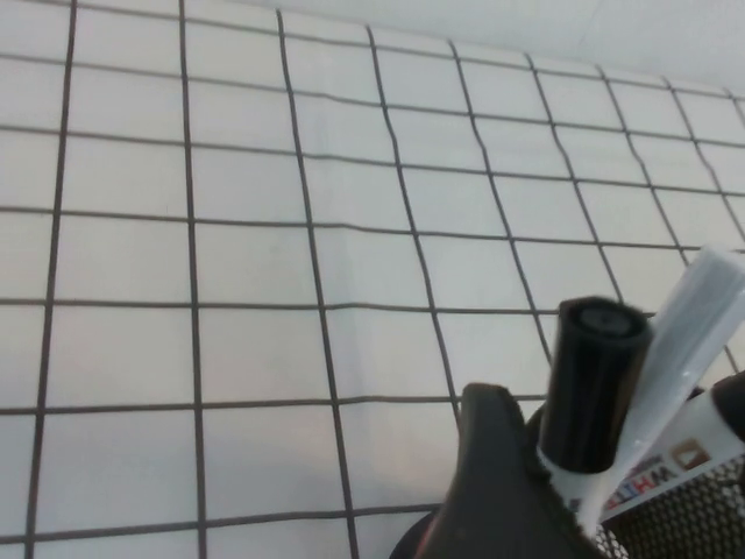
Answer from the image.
Sanity check: how long is the black-capped marker at (590, 384) really, in centimetres? Just the number. 3.8
What's the camera depth reading for the black-capped marker at (590, 384), in centimetres? Just the number. 12.2
